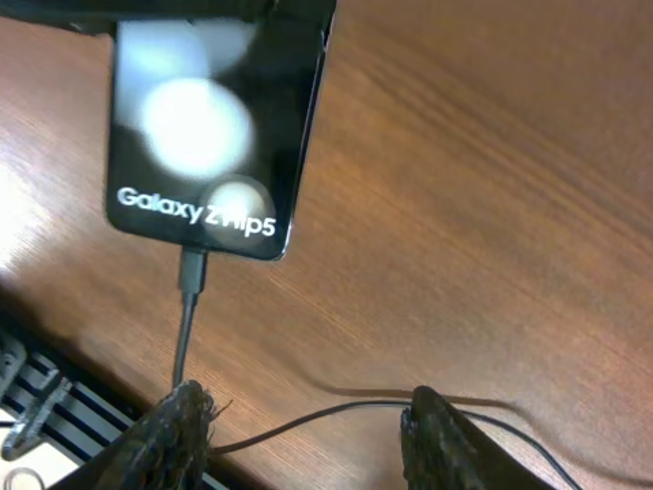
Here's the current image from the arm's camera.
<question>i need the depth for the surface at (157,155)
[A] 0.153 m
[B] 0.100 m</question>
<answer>A</answer>
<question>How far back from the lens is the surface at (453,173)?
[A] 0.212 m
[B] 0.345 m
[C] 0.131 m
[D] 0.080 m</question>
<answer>B</answer>
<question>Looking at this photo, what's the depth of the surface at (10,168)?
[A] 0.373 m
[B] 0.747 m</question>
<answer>A</answer>
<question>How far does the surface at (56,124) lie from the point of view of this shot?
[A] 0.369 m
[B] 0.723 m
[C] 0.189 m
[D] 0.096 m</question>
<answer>A</answer>
